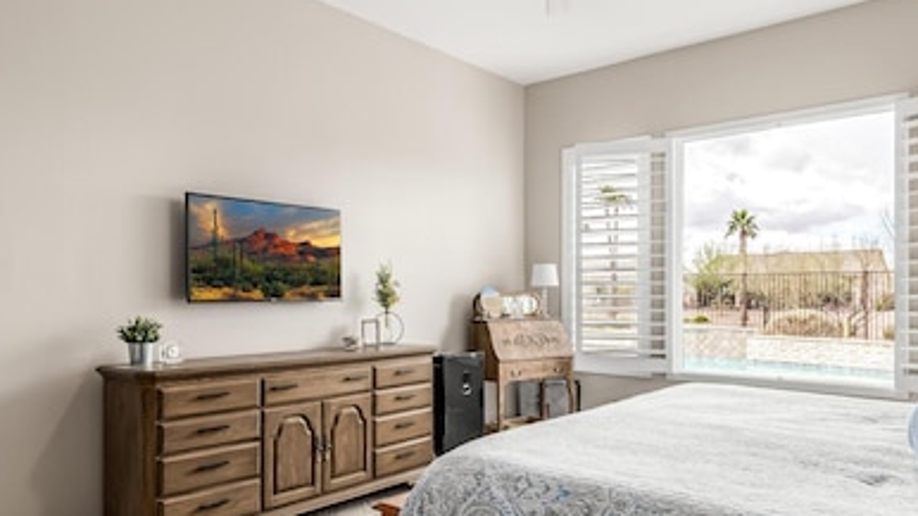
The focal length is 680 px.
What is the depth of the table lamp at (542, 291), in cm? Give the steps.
Opposite edges: (544, 262), (544, 315)
Physical size ≈ 40.3 cm
Size in the image = 315 - 262 = 53 px
Depth = focal length · physical size / size in the image = 680 · 40.3 / 53 = 517.1 cm
